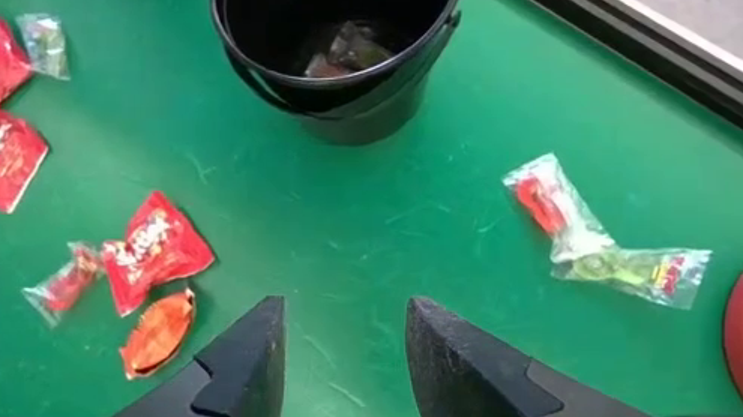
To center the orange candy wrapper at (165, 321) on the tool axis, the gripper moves 0.116 meters to the left and 0.120 meters down.
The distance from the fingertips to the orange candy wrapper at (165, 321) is 0.269 meters.
